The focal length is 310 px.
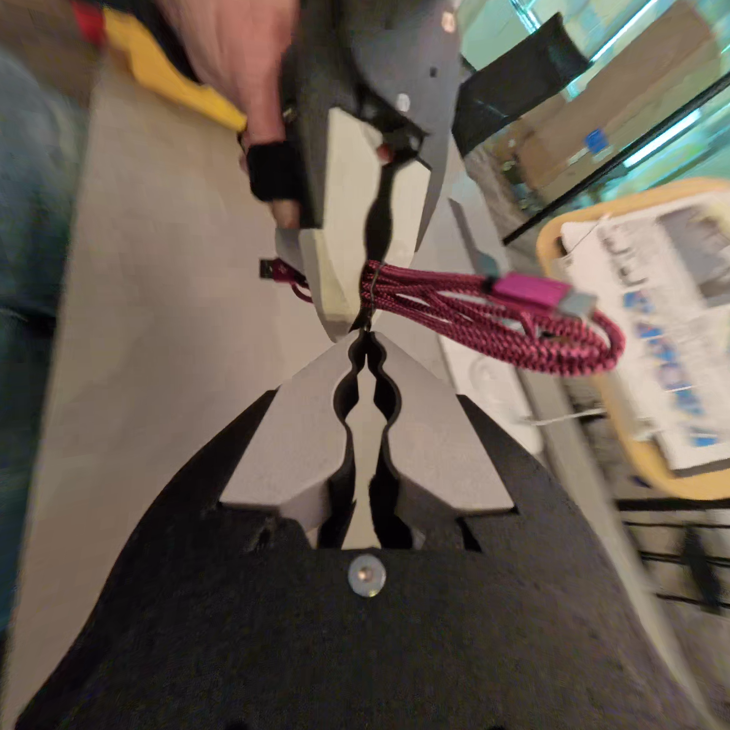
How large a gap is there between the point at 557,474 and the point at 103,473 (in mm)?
582

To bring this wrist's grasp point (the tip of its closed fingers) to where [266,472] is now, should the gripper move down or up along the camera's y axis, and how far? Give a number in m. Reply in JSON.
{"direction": "down", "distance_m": 0.040}

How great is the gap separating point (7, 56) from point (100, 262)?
202 mm

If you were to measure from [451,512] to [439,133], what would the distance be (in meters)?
0.170

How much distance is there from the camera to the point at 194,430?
232 mm

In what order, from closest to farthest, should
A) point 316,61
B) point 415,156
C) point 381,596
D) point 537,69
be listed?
1. point 381,596
2. point 316,61
3. point 415,156
4. point 537,69

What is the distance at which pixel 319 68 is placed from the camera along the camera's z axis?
4.02 inches

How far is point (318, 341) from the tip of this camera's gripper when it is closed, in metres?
0.186

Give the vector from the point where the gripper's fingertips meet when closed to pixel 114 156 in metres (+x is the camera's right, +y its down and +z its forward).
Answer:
(-0.224, -0.171, 0.121)

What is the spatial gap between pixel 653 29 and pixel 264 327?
4.395 meters

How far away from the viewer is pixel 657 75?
253.3cm

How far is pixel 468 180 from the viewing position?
0.806 metres

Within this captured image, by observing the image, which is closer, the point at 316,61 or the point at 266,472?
the point at 266,472

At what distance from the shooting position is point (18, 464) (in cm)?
21.6

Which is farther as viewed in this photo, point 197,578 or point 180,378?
point 180,378

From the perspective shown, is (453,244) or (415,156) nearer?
(415,156)

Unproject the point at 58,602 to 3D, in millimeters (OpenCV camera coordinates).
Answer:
(-165, 128, 165)

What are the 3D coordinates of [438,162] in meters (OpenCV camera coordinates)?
(0.037, -0.104, 0.157)

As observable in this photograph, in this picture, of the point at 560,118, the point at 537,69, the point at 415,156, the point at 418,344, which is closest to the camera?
the point at 415,156

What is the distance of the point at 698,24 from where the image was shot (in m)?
2.359

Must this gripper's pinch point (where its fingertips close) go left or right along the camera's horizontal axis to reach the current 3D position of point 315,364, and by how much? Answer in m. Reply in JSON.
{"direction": "left", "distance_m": 0.018}

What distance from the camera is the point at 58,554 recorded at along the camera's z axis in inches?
6.76

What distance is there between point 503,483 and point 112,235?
325 mm

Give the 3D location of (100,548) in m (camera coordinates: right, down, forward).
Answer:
(-0.157, 0.109, 0.182)

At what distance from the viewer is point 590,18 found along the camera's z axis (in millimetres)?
4055

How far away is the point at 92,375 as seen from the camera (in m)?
0.209

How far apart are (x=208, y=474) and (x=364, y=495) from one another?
9.68 inches
